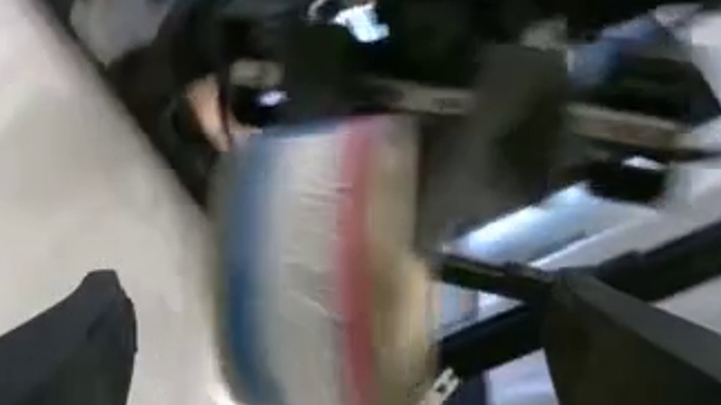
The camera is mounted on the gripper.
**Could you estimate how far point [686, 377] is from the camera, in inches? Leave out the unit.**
3.1

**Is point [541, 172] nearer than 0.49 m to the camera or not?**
yes

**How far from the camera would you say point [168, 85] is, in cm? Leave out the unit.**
57.8

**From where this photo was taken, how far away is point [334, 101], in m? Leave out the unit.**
0.270

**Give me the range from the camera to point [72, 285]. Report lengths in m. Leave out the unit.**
0.448

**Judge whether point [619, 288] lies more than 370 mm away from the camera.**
yes

